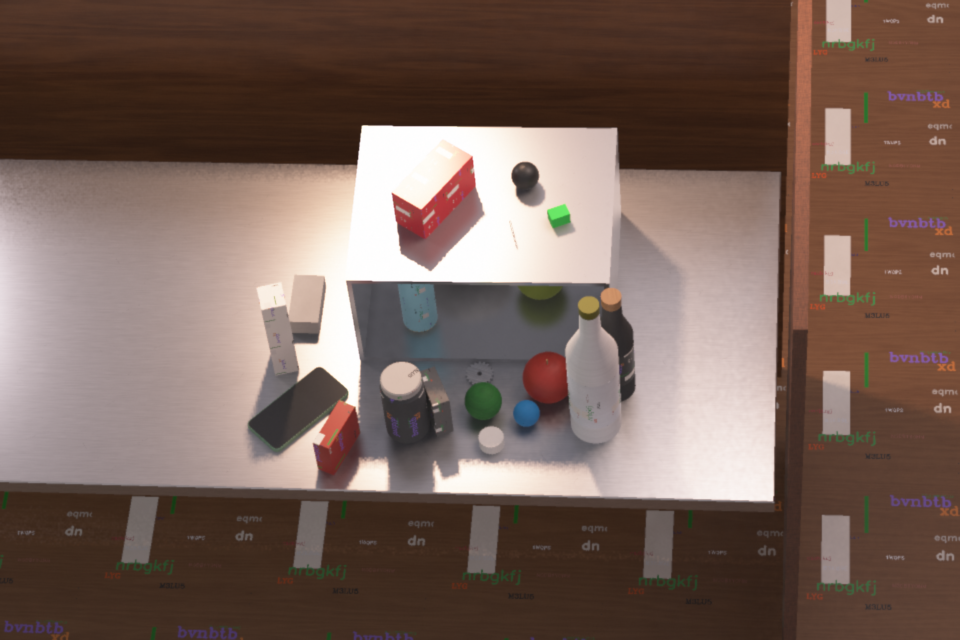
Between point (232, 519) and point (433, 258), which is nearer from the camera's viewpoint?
point (433, 258)

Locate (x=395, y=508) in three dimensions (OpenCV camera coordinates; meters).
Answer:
(-0.151, 0.338, 5.347)

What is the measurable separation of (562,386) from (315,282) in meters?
0.444

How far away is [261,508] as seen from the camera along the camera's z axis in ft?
17.605

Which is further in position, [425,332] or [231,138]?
[231,138]

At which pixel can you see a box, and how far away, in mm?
(336, 437), 4404 mm

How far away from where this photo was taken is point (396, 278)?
439.7 centimetres

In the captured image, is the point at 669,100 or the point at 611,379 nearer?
the point at 611,379

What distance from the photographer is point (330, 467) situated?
4.435m

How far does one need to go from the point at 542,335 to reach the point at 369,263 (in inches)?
12.47

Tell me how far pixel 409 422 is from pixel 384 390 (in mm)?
75

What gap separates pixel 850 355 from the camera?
5473 millimetres

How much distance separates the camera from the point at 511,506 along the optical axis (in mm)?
5333

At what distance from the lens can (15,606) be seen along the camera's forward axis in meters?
5.282

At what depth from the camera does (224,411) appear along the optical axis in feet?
14.868

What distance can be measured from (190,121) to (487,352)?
0.751 meters

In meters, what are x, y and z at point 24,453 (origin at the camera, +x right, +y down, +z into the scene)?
(-0.688, 0.202, 4.512)

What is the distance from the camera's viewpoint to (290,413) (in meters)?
4.511
